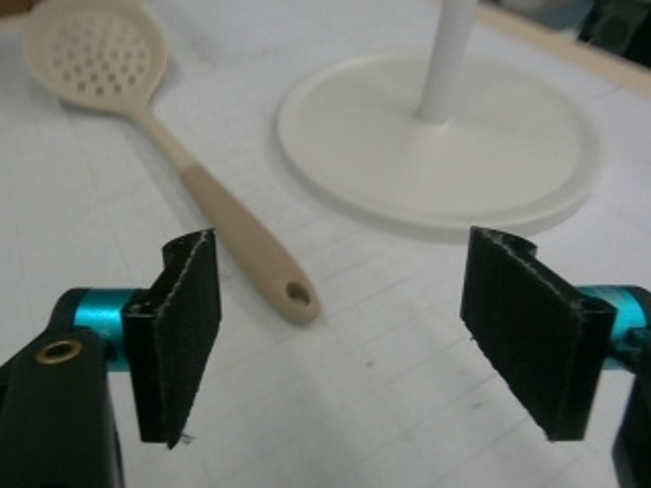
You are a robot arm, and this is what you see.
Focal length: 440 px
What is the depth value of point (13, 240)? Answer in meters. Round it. Around 0.23 m.
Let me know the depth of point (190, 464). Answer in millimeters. About 156 mm from the camera.
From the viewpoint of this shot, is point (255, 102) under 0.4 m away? yep
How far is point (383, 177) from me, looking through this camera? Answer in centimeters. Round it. It's 25 cm away.
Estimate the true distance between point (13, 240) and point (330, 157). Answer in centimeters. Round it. Roughly 19 cm in a straight line.
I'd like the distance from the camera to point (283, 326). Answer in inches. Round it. Point (283, 326) sits about 8 in away.
